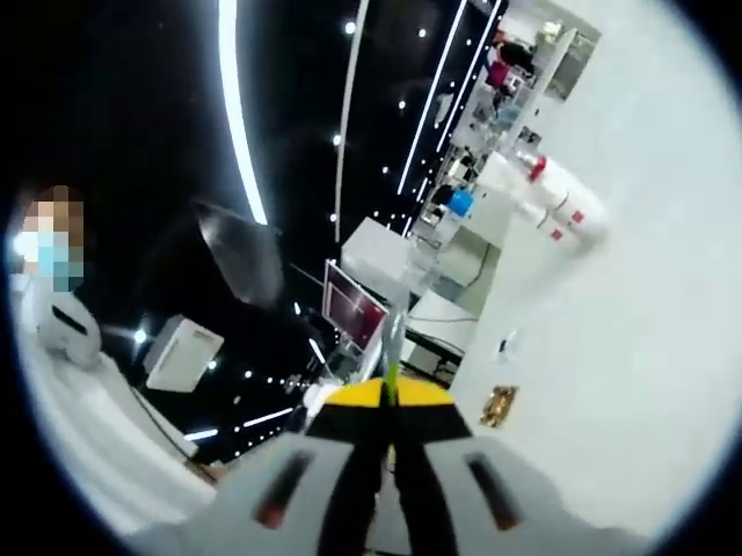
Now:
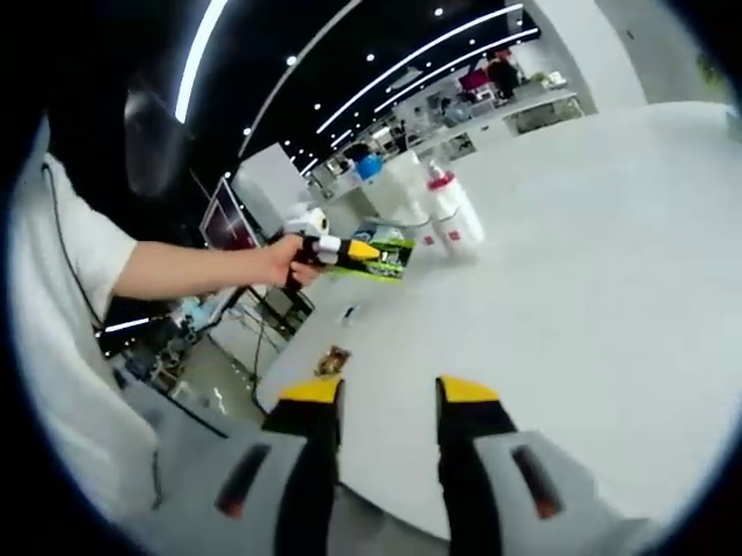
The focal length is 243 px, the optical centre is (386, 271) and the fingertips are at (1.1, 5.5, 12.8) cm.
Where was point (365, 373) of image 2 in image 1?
[535, 406]
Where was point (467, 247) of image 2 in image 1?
[594, 223]
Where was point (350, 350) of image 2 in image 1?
[517, 385]
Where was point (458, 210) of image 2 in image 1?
[568, 188]
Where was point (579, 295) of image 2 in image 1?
out of view
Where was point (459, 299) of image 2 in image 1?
[608, 281]
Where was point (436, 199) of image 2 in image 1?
[543, 188]
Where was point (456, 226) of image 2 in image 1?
[574, 206]
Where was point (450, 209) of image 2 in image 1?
[560, 191]
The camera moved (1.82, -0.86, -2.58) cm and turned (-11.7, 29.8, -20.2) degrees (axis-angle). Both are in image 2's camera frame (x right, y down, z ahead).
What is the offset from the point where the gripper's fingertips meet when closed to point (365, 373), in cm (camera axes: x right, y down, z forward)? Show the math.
Match in image 1: (535, 406)
Lens distortion: too large to triangulate
Depth: about 29.7 cm
Right of the camera: about -2.7 cm
Down from the camera: about 13.4 cm
From the fingertips = (right, down, depth) - fingertips = (-2.7, 13.4, 29.7) - (1.1, 5.5, 12.8) = (-3.8, 7.9, 16.9) cm
Between the fingers? no
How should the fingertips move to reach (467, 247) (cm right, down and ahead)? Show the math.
Match in image 1: (594, 223)
Lens distortion: too large to triangulate
Depth: about 34.5 cm
Right of the camera: about 12.1 cm
Down from the camera: about -3.5 cm
From the fingertips = (right, down, depth) - fingertips = (12.1, -3.5, 34.5) - (1.1, 5.5, 12.8) = (11.0, -9.0, 21.7) cm
Between the fingers? no
